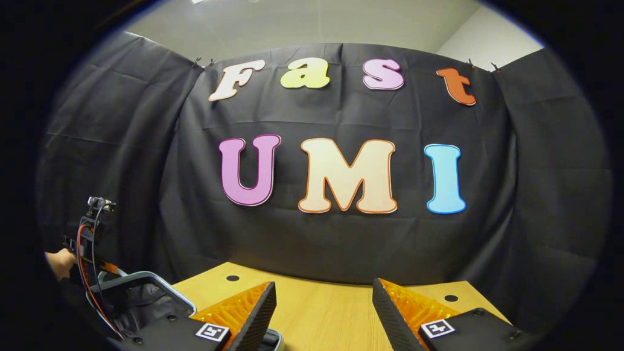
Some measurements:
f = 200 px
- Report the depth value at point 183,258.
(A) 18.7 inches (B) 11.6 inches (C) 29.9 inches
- C
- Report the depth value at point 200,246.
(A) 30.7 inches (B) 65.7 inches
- A
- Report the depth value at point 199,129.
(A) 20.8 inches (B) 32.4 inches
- B
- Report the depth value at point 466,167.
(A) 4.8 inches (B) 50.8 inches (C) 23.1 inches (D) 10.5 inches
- C
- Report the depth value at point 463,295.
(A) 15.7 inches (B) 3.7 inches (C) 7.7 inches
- A
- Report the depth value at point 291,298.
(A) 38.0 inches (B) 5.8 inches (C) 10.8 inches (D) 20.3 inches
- D
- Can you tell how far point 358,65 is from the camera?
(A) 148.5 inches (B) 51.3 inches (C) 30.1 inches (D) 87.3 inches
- C
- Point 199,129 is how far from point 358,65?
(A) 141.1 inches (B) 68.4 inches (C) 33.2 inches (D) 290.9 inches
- C
